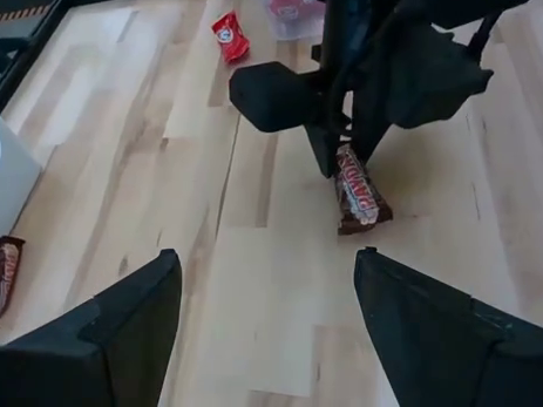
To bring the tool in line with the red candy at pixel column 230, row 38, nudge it left.
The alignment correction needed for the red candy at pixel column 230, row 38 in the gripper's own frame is 1 inch to the left and 3 inches up.
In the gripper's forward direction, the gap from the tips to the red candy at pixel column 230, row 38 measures 16 inches.
